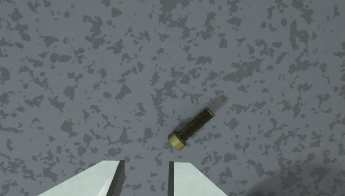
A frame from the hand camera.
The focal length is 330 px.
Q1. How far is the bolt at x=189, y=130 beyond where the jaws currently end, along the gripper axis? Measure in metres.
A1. ~0.169 m.

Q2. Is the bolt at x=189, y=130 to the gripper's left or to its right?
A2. Right.

